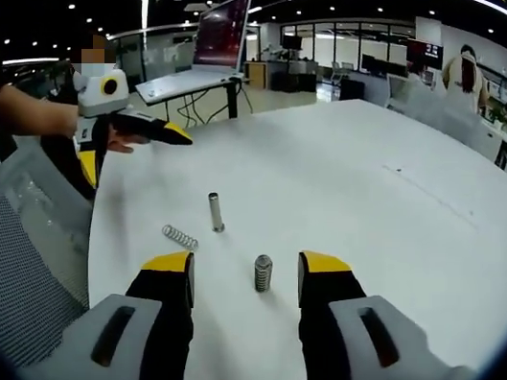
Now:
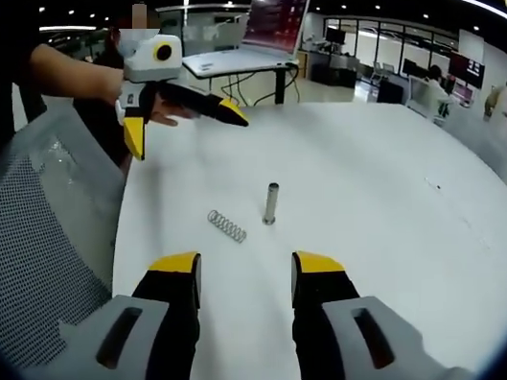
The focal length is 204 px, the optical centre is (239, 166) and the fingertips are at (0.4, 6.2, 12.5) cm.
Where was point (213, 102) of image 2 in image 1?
[158, 126]
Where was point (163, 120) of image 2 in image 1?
[120, 148]
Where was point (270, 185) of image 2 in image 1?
[210, 195]
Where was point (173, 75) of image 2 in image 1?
[122, 106]
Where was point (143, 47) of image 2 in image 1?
[92, 83]
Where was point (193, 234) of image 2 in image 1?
[153, 248]
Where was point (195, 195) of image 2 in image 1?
[153, 213]
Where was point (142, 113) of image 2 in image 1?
[95, 146]
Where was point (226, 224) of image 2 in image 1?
[180, 236]
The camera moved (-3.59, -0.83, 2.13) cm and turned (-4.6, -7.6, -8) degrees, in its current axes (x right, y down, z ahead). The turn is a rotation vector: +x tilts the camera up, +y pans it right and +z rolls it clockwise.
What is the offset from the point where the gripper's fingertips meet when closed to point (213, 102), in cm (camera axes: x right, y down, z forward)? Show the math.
Same point in image 1: (158, 126)
Lens distortion: too large to triangulate
Estimated depth ≈ 25.5 cm
Right of the camera ≈ -3.5 cm
Down from the camera ≈ -8.3 cm
From the fingertips = (right, down, depth) − fingertips = (-3.5, -8.3, 25.5) − (0.4, 6.2, 12.5) = (-3.9, -14.5, 13.0) cm
Would the fingertips close on that exact spot? no
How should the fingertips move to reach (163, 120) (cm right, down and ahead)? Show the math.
Same point in image 1: (120, 148)
Lens distortion: too large to triangulate
Estimated depth ≈ 29.0 cm
Right of the camera ≈ -11.7 cm
Down from the camera ≈ -7.0 cm
From the fingertips = (right, down, depth) − fingertips = (-11.7, -7.0, 29.0) − (0.4, 6.2, 12.5) = (-12.1, -13.2, 16.5) cm
Would the fingertips close on that exact spot? no
